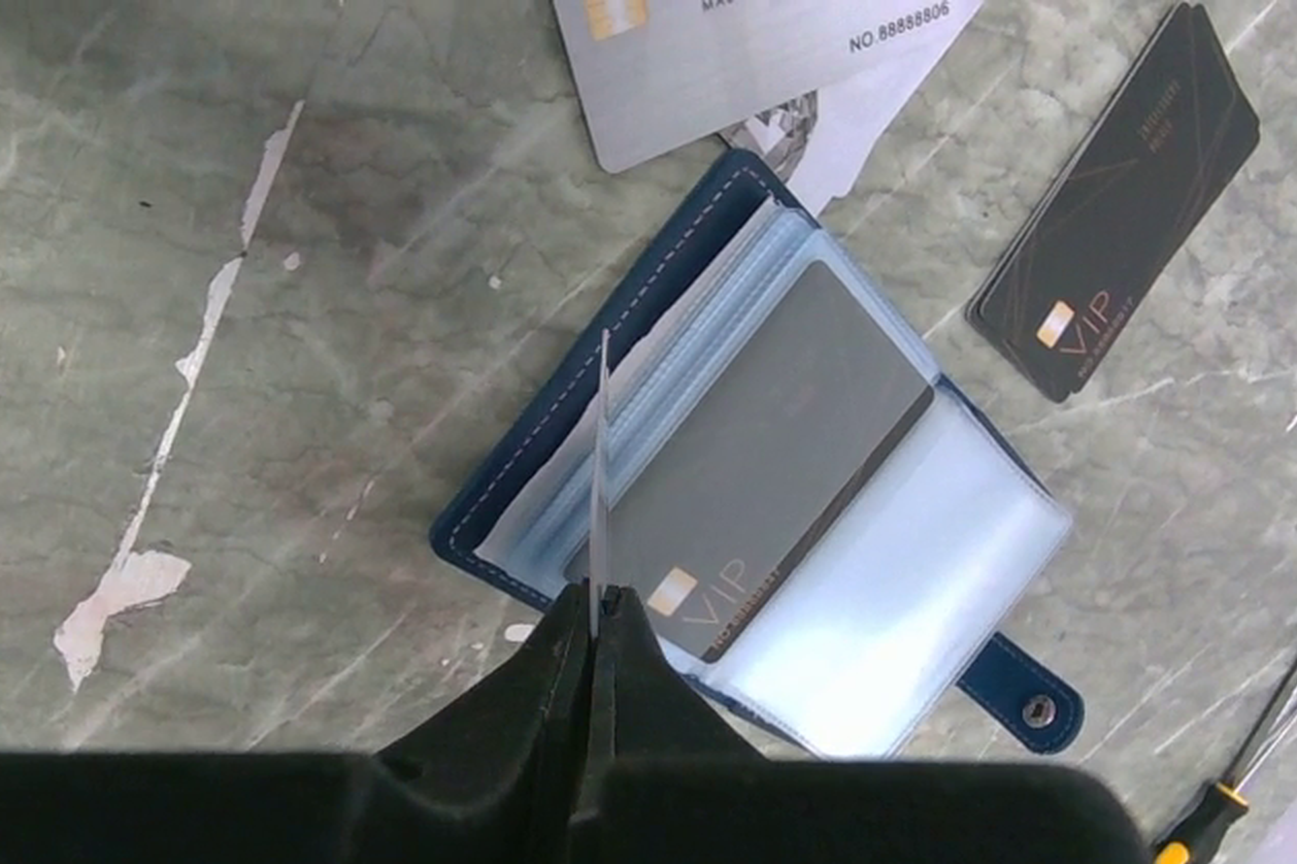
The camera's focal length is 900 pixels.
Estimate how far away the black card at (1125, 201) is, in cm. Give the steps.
Real span ≈ 9.1 cm
Edge pixels: (1013, 359), (1226, 61)
Span in pixels = sqrt((1226 - 1013)^2 + (359 - 61)^2) = 366 px
Depth = focal length * real span / span in pixels = 900 * 9.1 / 366 = 22.4 cm
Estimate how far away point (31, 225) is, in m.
0.14
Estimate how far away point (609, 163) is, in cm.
16.7
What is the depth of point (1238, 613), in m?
0.37
